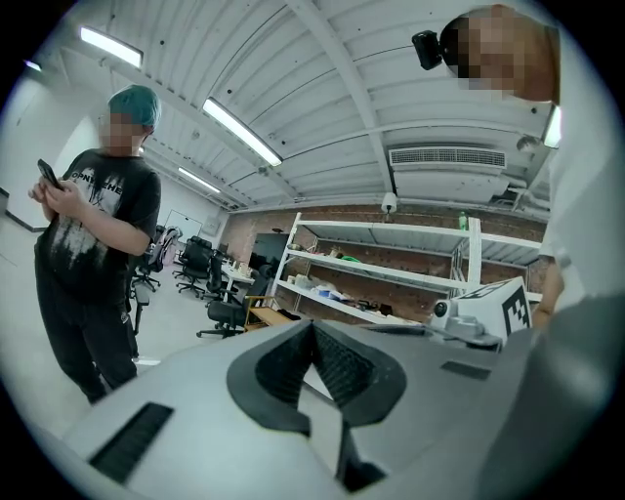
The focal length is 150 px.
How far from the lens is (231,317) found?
56.34 inches

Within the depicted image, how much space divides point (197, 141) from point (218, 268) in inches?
100.66

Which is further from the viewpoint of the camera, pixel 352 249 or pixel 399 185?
pixel 352 249

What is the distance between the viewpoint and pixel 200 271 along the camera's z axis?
2.769m

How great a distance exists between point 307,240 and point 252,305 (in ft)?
4.802

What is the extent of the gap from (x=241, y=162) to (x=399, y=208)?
3.047m

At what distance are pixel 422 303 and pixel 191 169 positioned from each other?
5.280 m

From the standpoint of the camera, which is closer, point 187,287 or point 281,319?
point 281,319

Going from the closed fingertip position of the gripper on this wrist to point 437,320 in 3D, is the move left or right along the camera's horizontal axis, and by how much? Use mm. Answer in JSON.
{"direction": "right", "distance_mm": 123}

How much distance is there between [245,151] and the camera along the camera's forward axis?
2.109 m

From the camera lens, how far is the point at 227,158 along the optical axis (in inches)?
100.92

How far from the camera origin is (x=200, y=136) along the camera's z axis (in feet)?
6.398

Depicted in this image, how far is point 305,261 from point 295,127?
201.1cm

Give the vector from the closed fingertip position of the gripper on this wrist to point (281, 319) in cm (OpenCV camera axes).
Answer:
(-31.5, 67.8, 130.5)

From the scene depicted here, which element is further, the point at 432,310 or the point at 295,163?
the point at 295,163

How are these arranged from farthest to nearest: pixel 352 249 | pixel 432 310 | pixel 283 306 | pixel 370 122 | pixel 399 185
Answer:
pixel 283 306 > pixel 352 249 > pixel 399 185 > pixel 432 310 > pixel 370 122

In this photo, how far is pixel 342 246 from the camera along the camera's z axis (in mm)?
2219

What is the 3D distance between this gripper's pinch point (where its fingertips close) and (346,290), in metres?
1.987

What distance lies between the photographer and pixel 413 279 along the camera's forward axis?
103.8 cm

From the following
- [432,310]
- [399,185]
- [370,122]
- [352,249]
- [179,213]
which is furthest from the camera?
[179,213]

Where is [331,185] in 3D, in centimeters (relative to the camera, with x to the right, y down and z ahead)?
(37.3, -120.2, 263.6)

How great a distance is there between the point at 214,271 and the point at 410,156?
3.408 m

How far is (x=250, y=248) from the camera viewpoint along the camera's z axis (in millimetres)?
3640

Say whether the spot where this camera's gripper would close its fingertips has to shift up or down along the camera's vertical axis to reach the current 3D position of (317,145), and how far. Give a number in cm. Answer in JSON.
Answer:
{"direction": "up", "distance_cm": 136.1}

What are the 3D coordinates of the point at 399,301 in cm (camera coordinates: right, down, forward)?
(105.2, 62.8, 155.5)

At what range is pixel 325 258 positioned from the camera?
5.105 ft

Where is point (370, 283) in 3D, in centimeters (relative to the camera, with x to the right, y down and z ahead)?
(76.2, 45.2, 180.7)
